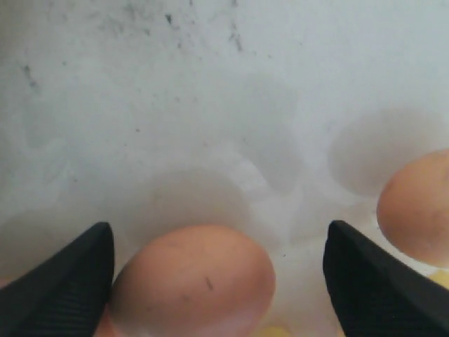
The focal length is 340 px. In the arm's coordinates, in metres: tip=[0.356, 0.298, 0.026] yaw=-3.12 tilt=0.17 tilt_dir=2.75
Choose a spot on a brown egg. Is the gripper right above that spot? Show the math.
Brown egg: pixel (201, 281)
Spot straight below the gripper: (221, 245)
Gap right in the picture ≈ -0.010 m
Gap up in the picture ≈ 0.006 m (measured in the arm's xy plane; from this camera angle, the point appears below the landing spot)
Picture right, in the arm's axes = (cos(yaw), sin(yaw)) = (cos(-3.12), sin(-3.12)) = (-1.000, -0.022)
Picture up, in the arm's axes = (-sin(yaw), cos(yaw)) = (0.022, -1.000)
Move = gap right * picture right + gap up * picture up = -0.010 * (-1.000, -0.022) + 0.006 * (0.022, -1.000) = (0.010, -0.006) m
New position = tip + move = (0.356, 0.298) + (0.010, -0.006) = (0.366, 0.292) m
Length of the move = sqrt(0.010^2 + (-0.006)^2) = 0.012 m
Lined up (within 0.02 m)? 0.012 < 0.02, so yes
